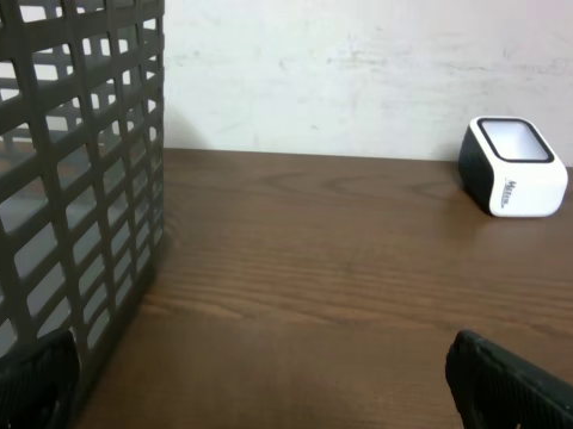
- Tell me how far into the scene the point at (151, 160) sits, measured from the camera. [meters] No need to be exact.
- ~0.28 m
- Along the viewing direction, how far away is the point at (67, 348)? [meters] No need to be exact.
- ~0.09 m
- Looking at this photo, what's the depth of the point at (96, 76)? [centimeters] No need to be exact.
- ~18 cm
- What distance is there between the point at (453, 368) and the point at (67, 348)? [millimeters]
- ~94 mm
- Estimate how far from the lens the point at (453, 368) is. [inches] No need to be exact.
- ~4 in
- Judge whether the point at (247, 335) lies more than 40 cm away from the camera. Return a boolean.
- false
